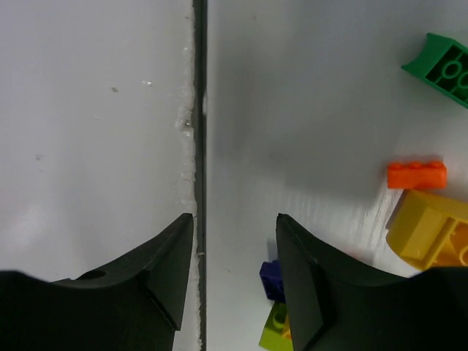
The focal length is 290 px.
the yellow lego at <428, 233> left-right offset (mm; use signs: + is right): +86
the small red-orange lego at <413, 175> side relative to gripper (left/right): right
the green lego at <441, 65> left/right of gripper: right
